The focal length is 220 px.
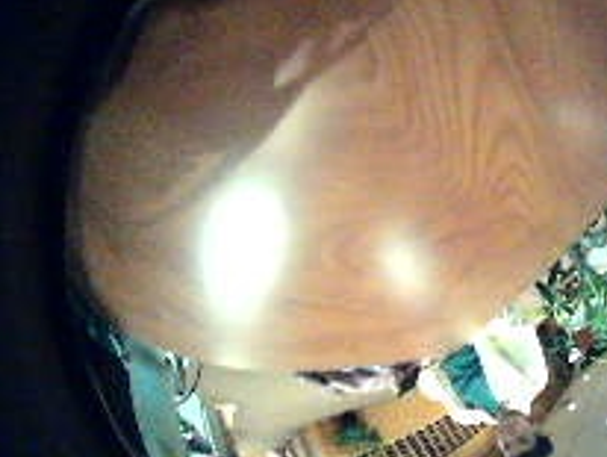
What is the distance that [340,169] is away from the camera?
10.5 cm

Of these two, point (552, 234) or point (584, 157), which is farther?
point (552, 234)

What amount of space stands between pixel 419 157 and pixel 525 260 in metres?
0.230

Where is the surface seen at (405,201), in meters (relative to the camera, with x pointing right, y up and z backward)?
(0.054, 0.015, -0.116)

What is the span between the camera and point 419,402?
3.672m

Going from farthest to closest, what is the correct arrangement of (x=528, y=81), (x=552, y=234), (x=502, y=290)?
(x=502, y=290)
(x=552, y=234)
(x=528, y=81)

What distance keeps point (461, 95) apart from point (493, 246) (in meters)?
0.146

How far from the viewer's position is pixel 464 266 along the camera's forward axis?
0.161 m

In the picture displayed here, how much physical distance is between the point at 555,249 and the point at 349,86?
0.348 m

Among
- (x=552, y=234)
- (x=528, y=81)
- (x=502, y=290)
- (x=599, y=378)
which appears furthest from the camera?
(x=599, y=378)

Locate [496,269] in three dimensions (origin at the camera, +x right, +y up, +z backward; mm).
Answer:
(196, -49, -173)

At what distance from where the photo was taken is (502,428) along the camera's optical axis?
1.264 feet

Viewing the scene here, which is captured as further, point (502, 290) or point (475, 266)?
point (502, 290)

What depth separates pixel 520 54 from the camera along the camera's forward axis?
5.6cm

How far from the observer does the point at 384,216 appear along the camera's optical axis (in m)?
0.122

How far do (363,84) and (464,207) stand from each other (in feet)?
0.331

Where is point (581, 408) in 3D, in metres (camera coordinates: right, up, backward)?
(4.434, -4.050, -1.118)

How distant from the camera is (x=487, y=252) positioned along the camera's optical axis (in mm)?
151

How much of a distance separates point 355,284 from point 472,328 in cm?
28.9

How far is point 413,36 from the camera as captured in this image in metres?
0.066

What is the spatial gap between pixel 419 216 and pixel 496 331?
778mm

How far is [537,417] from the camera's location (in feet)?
6.173

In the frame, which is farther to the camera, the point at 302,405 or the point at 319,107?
the point at 302,405
